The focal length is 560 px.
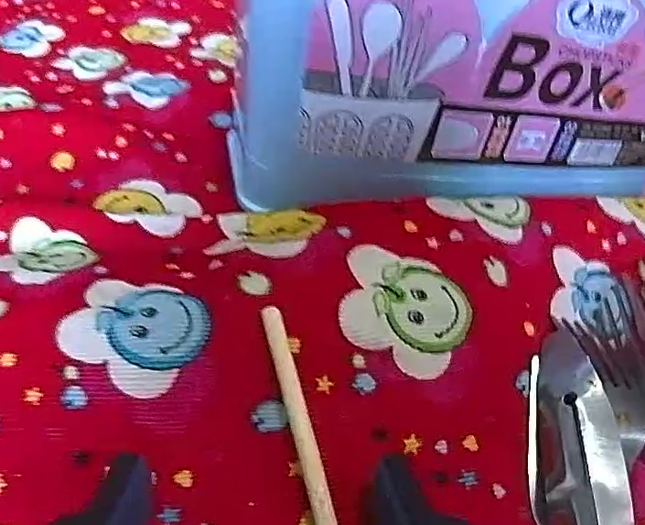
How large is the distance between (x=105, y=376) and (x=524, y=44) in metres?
0.150

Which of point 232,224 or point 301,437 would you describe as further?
point 232,224

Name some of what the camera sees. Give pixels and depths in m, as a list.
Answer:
- wooden chopstick (325, 518): 0.114 m
- light blue utensil box (471, 41): 0.152 m

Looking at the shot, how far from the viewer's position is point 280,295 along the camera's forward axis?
0.496 ft

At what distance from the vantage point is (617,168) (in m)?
0.208

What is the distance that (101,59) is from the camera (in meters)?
0.267

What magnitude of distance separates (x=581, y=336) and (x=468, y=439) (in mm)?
53

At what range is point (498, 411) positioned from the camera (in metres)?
0.146

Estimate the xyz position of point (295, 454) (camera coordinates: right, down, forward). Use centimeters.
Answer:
(-0.6, 4.7, 13.2)

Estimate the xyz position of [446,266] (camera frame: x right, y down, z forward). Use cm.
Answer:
(3.7, 0.1, 16.7)

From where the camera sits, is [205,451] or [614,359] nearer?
[205,451]

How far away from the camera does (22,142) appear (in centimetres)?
20.7

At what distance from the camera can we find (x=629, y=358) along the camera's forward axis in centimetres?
15.3

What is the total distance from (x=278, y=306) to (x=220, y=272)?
0.067 ft

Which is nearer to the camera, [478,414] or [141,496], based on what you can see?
[141,496]

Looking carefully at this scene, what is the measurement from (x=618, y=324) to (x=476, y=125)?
7.9 centimetres

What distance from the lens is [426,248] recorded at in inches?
6.66

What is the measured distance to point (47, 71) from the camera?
254 millimetres
